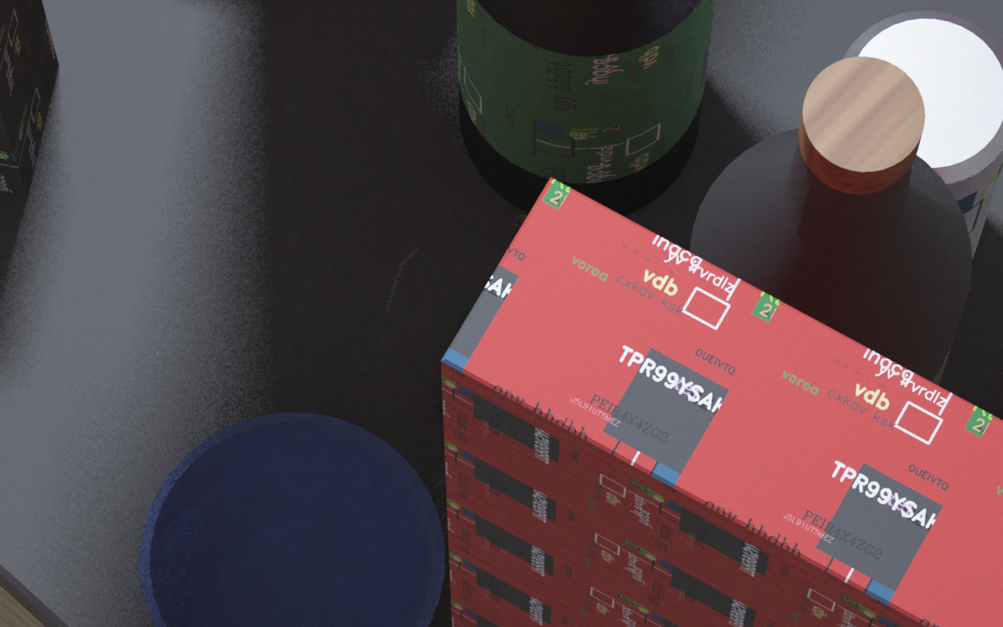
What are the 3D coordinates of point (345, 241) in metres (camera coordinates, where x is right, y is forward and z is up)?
(-0.049, 1.415, 0.023)

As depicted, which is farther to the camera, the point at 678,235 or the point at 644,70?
the point at 678,235

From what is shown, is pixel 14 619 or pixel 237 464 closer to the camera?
pixel 237 464

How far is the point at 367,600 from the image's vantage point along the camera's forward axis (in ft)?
4.517

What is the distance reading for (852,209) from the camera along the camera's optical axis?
1133 millimetres

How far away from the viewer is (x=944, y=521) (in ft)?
3.449

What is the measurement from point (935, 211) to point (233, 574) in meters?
0.291

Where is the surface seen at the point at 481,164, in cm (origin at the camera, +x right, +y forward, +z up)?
(-0.6, 141.0, 4.6)

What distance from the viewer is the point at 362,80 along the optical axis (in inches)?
56.33

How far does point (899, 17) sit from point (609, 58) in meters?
0.087

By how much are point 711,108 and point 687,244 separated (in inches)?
1.80

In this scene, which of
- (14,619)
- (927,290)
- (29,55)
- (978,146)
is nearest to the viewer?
(927,290)

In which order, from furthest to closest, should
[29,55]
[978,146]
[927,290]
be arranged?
[29,55] → [978,146] → [927,290]

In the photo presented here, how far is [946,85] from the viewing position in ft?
4.225

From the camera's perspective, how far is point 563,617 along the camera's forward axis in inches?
48.64

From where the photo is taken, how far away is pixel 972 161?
128.2 centimetres

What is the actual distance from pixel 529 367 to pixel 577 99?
25.6 cm

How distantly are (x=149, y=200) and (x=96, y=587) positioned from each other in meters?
0.125

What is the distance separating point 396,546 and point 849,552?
0.345 meters

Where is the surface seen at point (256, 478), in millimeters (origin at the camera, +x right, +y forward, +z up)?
(-75, 1380, -50)

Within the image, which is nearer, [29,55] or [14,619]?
[29,55]

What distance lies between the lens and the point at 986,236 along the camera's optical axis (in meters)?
1.416

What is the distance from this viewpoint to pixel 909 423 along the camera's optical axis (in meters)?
1.058
